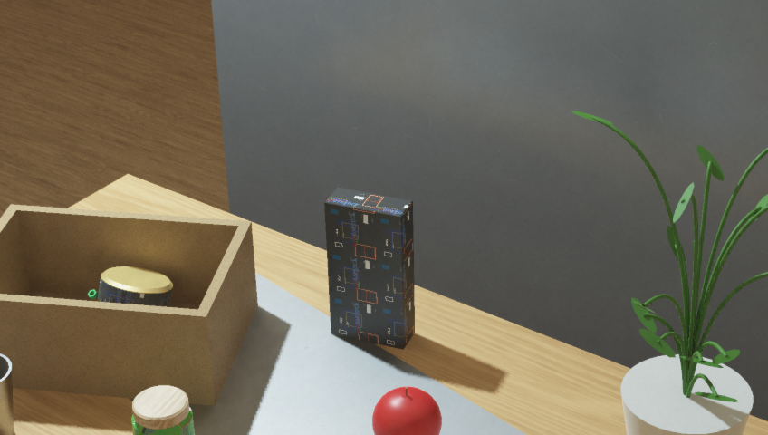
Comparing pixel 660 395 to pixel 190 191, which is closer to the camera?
pixel 660 395

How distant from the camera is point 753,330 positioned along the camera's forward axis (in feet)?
6.261

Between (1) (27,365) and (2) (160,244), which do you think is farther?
(2) (160,244)

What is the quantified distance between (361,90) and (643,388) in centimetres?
74.0

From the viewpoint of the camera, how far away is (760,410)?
1956 mm

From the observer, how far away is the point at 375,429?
163.0 centimetres

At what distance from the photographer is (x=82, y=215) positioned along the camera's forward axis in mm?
1859

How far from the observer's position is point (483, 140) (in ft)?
6.702

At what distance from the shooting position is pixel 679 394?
5.051 feet

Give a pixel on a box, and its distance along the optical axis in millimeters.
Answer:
(370, 266), 1770 millimeters

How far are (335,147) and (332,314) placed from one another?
0.446 meters

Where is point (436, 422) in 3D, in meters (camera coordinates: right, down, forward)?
(0.055, 0.214, 1.625)

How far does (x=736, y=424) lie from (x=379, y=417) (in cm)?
36.6

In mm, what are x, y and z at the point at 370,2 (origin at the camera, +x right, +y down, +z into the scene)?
(-17, -284, 2058)

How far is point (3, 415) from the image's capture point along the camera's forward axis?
65.38 inches

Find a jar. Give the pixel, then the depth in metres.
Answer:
[162,412], 1.550 metres

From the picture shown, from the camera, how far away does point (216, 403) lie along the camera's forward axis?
1.733 meters

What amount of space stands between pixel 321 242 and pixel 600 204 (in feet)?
1.688

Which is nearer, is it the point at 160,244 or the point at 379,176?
the point at 160,244
